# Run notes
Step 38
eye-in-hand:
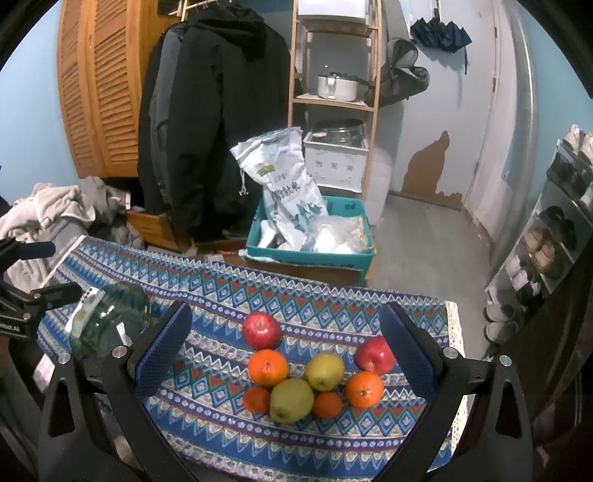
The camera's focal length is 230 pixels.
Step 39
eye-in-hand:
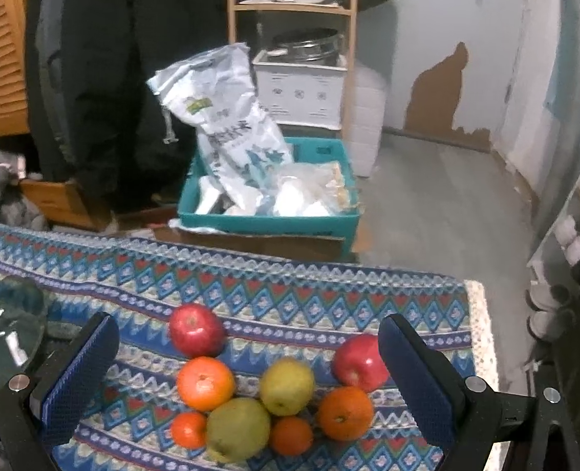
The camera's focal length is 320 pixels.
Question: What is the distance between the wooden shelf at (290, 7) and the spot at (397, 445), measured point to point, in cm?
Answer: 84.8

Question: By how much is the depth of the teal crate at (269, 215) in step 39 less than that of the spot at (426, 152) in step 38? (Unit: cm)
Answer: 72.9

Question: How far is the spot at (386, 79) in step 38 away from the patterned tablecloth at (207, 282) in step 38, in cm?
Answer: 84.0

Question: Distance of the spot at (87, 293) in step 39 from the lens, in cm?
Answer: 40.3

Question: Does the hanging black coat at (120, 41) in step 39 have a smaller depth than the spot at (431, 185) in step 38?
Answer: Yes.

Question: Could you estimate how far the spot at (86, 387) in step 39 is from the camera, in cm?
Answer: 7.4

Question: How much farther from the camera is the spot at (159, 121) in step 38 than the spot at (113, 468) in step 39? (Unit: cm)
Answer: 30.7

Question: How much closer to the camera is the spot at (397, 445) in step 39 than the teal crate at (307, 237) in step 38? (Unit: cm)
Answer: 35.5

